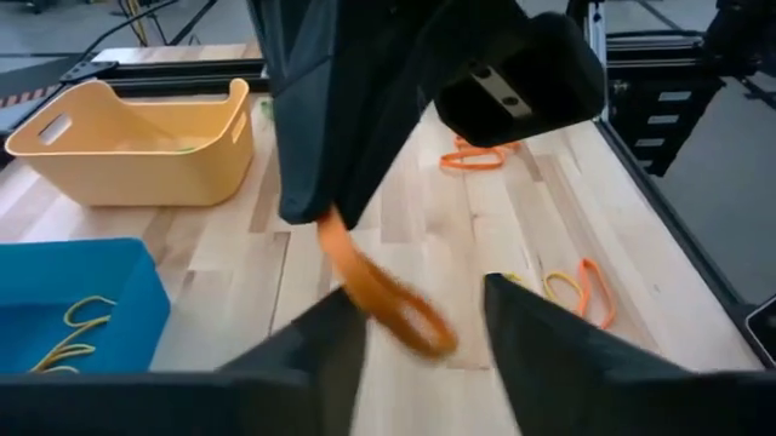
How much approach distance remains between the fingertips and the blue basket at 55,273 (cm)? 18 centimetres
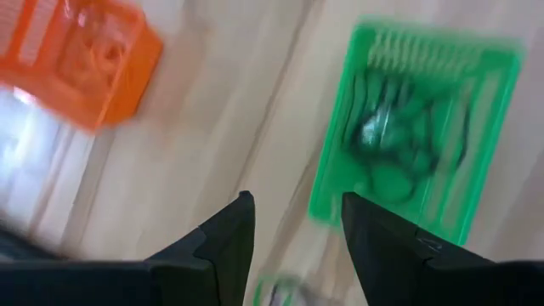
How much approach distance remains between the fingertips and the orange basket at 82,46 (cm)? 21 centimetres
